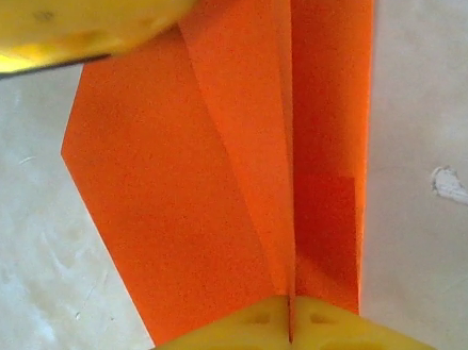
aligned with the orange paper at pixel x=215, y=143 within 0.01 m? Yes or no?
no
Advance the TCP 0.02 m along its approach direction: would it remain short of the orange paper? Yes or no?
yes
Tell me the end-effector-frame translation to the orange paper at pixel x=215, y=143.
left 0.020 m, up 0.026 m, forward 0.038 m
